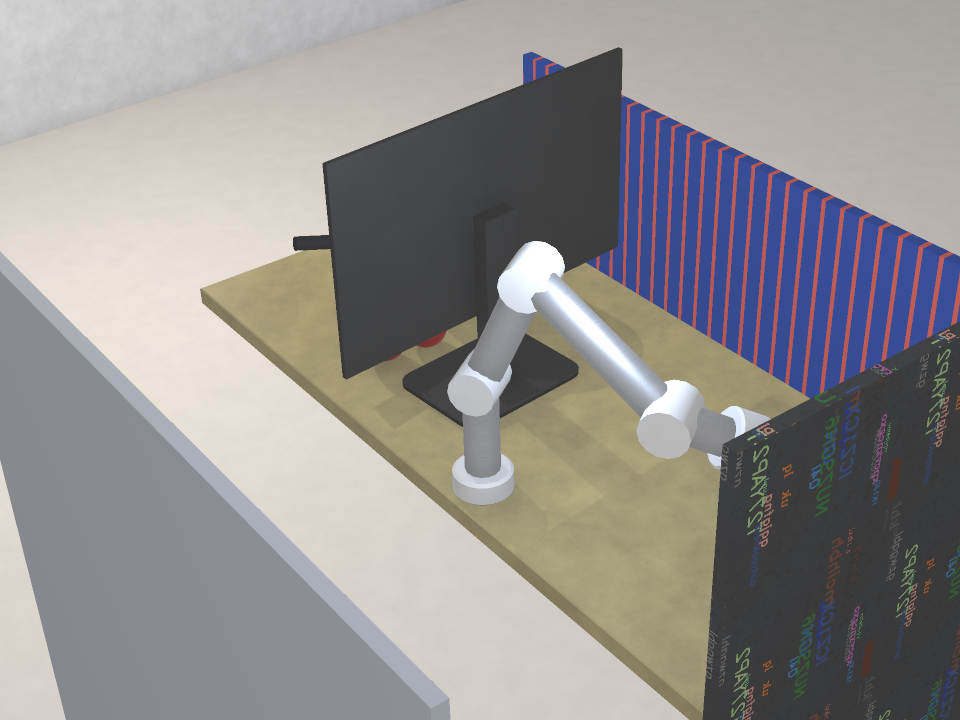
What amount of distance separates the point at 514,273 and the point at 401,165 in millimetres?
255

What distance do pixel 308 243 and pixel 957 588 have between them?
1049 mm

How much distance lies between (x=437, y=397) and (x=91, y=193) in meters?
2.60

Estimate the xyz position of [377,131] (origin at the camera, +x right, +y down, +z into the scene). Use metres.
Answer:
(-0.318, -0.708, 4.794)

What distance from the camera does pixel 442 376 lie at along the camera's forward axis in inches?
88.15

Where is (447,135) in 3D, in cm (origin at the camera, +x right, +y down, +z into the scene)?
(-4.2, -28.8, 198.4)

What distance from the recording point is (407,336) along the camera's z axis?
2.09 m

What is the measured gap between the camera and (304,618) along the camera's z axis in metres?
1.53

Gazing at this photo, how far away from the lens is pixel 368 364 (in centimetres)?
205.9

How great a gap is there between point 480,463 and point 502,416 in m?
0.19

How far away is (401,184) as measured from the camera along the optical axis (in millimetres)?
1965

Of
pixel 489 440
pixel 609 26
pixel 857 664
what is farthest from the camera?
pixel 609 26

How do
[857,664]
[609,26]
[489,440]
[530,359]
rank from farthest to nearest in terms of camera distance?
[609,26], [530,359], [489,440], [857,664]

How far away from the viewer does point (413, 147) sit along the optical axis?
6.407 ft

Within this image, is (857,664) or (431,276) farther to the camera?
(431,276)

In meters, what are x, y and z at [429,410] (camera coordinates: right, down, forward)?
(-0.071, 0.071, 2.187)

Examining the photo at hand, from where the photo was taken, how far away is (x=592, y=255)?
2283 millimetres

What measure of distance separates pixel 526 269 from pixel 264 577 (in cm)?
47.2

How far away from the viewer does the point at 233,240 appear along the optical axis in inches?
167.04

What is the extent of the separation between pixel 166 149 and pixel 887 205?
7.043 feet

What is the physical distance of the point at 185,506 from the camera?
67.58 inches

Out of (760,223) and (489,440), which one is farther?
(760,223)
